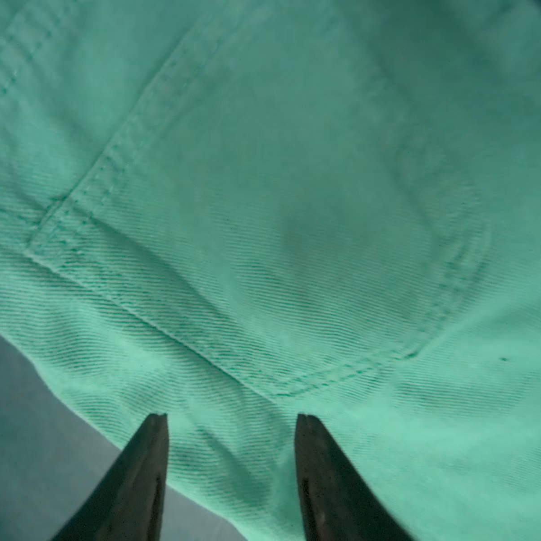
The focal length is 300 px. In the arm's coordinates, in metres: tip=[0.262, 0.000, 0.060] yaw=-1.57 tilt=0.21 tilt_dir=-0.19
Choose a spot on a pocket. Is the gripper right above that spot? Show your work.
Pocket: at (271, 217)
Where the gripper would land: (231, 359)
Error right in the image ~ 0.016 m
Error up in the image ~ 0.060 m
Image right, in the arm's axes = (cos(yaw), sin(yaw)) = (cos(-1.57), sin(-1.57)) = (0.001, -1.000)
Image up, in the arm's axes = (-sin(yaw), cos(yaw)) = (1.000, 0.001)
Move = error right * image right + error up * image up = 0.016 * (0.001, -1.000) + 0.060 * (1.000, 0.001) = (0.060, -0.016) m
New position = tip + move = (0.262, 0.000) + (0.060, -0.016) = (0.322, -0.016) m
Distance to move = sqrt(0.060**2 + (-0.016)**2) = 0.062 m
Lined up (within 0.02 m)? 0.062 >= 0.02, so no
